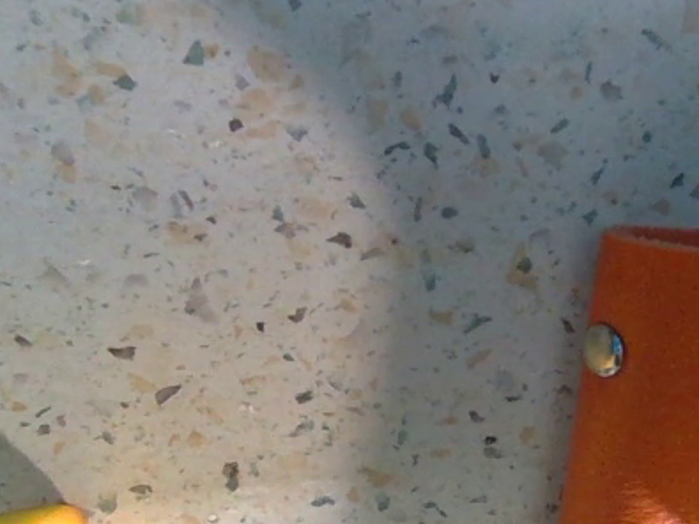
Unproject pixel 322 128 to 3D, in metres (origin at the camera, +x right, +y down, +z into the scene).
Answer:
(-0.003, -0.016, 0.082)

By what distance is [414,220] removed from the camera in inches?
3.33

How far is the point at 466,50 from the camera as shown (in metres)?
0.080

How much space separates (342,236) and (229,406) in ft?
0.089

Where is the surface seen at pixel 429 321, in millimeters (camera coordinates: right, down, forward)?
(10, 8, 88)

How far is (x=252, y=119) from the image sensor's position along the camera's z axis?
8.2 cm

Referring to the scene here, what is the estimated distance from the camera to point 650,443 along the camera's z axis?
8.0 centimetres

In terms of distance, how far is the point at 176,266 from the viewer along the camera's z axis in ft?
0.283

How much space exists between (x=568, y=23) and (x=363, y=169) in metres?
0.029

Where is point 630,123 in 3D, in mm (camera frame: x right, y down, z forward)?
(34, -17, 82)

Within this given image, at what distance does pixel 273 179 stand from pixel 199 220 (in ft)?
0.034

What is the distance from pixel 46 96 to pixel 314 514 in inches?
2.45

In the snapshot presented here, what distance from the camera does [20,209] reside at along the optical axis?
0.085m

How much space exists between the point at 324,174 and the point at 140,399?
38 mm

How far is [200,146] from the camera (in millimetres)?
83

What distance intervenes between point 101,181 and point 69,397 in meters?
0.028

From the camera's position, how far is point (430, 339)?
8.8 cm

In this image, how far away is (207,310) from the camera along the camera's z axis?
3.45 inches
